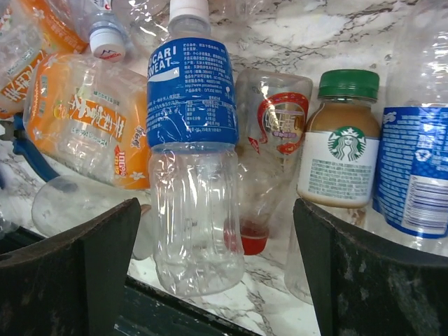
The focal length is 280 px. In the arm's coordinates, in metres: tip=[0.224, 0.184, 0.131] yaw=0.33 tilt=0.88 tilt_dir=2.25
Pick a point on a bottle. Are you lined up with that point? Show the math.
Bottle: pixel (192, 124)
Spot straight below the gripper: (256, 188)
Gap right in the picture ≈ -0.024 m
Gap up in the picture ≈ 0.047 m
Picture right, in the arm's axes = (cos(yaw), sin(yaw)) = (cos(0.33), sin(0.33)) = (0.946, 0.324)
Picture up, in the arm's axes = (-sin(yaw), cos(yaw)) = (-0.324, 0.946)
Move = gap right * picture right + gap up * picture up = -0.024 * (0.946, 0.324) + 0.047 * (-0.324, 0.946) = (-0.038, 0.037) m
Target = tip + move = (0.224, 0.184) + (-0.038, 0.037) = (0.186, 0.221) m
Distance to move = sqrt((-0.038)^2 + 0.037^2) = 0.053 m
Lined up (within 0.02 m)? 0.053 >= 0.02, so no
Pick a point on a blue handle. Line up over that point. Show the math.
Blue handle: pixel (24, 147)
Spot straight below the gripper: (256, 188)
Gap right in the picture ≈ -0.323 m
Gap up in the picture ≈ 0.042 m
Picture right, in the arm's axes = (cos(yaw), sin(yaw)) = (cos(0.33), sin(0.33)) = (0.946, 0.324)
Picture up, in the arm's axes = (-sin(yaw), cos(yaw)) = (-0.324, 0.946)
Move = gap right * picture right + gap up * picture up = -0.323 * (0.946, 0.324) + 0.042 * (-0.324, 0.946) = (-0.319, -0.065) m
Target = tip + move = (0.224, 0.184) + (-0.319, -0.065) = (-0.095, 0.119) m
Distance to move = sqrt((-0.319)^2 + (-0.065)^2) = 0.326 m
Lined up before moving (within 0.02 m)? 0.326 >= 0.02, so no
